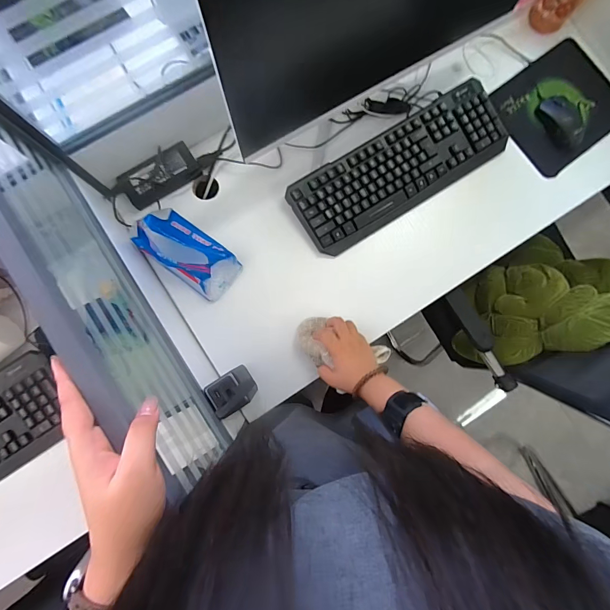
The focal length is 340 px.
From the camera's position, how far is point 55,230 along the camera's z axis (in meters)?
0.540

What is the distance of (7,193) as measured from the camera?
0.491 m

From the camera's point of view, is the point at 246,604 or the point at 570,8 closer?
the point at 246,604

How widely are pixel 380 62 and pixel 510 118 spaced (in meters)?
0.339

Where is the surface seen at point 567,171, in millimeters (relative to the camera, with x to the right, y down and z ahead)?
(522, -265, 671)

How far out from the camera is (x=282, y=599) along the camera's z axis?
185 mm

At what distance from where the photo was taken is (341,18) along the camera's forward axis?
31.15 inches

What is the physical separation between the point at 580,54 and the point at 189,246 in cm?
89.0

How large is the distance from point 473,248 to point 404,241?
0.131 m

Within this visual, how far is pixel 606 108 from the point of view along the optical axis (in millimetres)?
700

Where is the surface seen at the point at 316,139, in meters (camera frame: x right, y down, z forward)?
(0.023, -0.323, 0.659)

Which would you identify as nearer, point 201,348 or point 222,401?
point 222,401

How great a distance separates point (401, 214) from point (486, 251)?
0.173 metres

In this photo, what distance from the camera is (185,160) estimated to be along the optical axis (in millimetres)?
619

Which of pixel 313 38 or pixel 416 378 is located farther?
pixel 416 378

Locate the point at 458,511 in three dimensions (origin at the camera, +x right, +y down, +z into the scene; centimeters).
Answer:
(9.4, 12.7, 20.8)

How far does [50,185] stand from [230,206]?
29.7 cm

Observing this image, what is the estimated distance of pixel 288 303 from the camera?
632mm

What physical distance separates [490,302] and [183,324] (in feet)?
2.429

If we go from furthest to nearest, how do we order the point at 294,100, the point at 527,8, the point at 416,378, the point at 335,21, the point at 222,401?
the point at 416,378, the point at 294,100, the point at 335,21, the point at 527,8, the point at 222,401

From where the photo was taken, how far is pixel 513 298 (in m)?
0.827

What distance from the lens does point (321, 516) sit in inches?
9.09

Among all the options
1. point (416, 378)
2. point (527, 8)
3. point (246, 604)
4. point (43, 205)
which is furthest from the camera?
point (416, 378)
